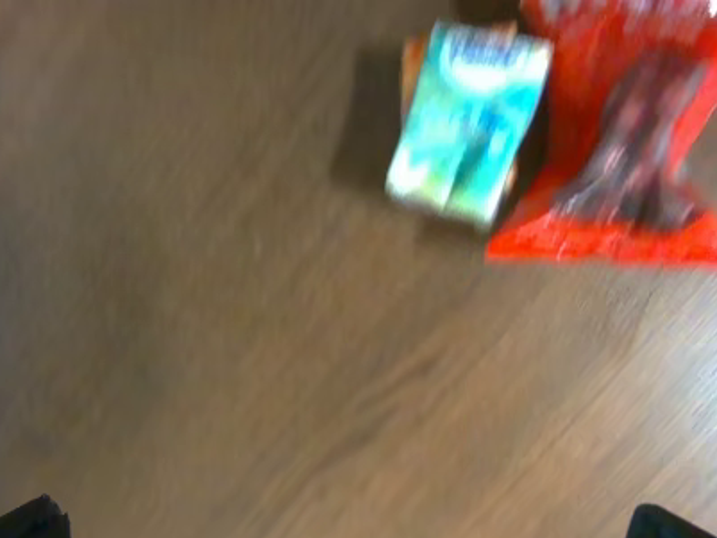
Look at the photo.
To grab the red pkt, should the operator jog the gripper to the right or left, as seen in the camera image?
Answer:
Right
Using clock directions with 12 straight ahead, is the red pkt nearer 9 o'clock or 3 o'clock for someone in front of the camera facing it?
Answer:
9 o'clock
